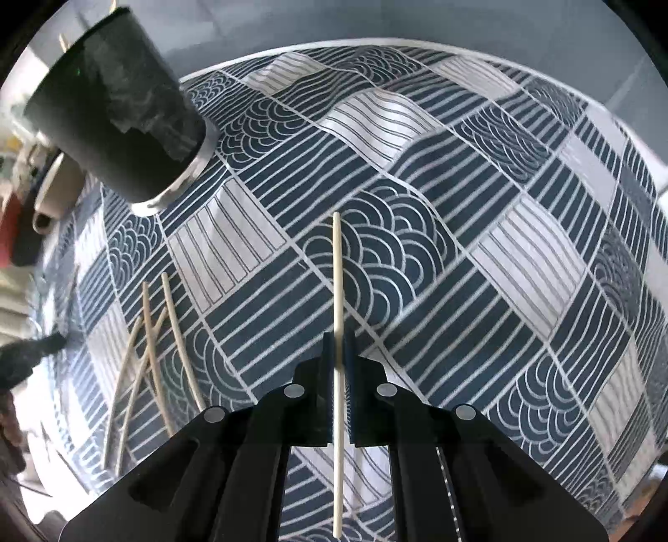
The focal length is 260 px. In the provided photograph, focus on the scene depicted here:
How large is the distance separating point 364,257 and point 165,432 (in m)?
0.182

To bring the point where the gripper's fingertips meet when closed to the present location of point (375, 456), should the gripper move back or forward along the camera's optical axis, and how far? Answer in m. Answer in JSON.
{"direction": "back", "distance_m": 0.019}

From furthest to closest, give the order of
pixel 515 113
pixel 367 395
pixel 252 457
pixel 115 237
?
1. pixel 115 237
2. pixel 515 113
3. pixel 367 395
4. pixel 252 457

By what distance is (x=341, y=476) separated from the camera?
107 mm

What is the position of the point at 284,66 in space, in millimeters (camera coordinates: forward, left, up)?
(212, 54, 235)

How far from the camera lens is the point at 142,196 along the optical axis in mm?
166

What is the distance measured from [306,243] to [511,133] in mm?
193

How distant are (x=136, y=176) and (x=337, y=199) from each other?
15.8cm

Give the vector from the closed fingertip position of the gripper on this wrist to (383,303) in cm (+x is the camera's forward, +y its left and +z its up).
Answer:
(0.3, -2.5, 2.3)

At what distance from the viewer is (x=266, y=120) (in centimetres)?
18.6

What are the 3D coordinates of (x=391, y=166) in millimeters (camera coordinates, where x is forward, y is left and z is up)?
(154, -38, 72)

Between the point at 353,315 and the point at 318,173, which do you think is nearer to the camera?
the point at 353,315

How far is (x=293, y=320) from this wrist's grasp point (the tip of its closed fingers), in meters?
0.027

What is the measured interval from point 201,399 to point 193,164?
0.585 ft

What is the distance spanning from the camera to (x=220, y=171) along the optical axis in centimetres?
17.7

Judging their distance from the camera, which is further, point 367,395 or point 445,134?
point 445,134

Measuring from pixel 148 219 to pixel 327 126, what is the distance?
6.72 inches

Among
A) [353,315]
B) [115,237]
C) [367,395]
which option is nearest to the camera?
[367,395]

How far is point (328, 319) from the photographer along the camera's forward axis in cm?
13.4

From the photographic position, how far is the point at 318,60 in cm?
20.7

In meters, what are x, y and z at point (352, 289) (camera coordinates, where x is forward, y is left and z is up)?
(0.136, -0.011, -0.007)

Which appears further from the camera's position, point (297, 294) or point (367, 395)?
point (297, 294)

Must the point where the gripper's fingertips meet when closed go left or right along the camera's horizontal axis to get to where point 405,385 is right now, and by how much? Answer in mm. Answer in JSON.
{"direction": "right", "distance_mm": 35}

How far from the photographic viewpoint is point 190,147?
16.5 centimetres

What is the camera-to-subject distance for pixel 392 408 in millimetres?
71

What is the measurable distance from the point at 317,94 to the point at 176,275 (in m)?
0.190

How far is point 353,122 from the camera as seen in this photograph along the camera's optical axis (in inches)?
6.65
